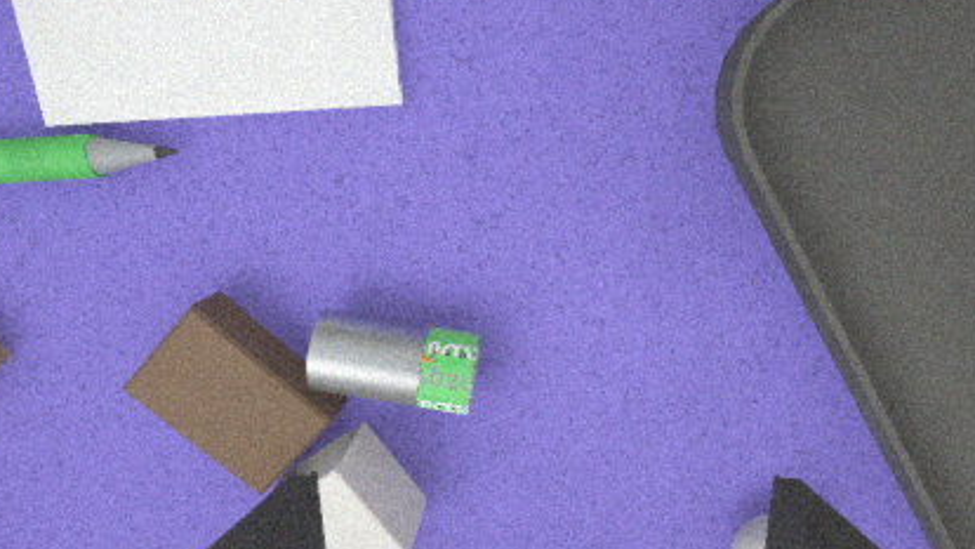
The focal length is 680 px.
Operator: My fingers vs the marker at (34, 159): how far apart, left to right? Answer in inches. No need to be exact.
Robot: left by 6 in
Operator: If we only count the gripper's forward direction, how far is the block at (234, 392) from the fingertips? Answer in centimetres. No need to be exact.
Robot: around 9 cm
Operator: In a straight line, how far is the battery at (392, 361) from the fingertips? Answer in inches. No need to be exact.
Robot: around 4 in
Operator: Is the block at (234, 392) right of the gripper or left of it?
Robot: left
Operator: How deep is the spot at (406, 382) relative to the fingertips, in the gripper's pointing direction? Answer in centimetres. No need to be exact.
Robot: around 8 cm
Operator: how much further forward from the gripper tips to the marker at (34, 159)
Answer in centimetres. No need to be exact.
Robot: around 9 cm
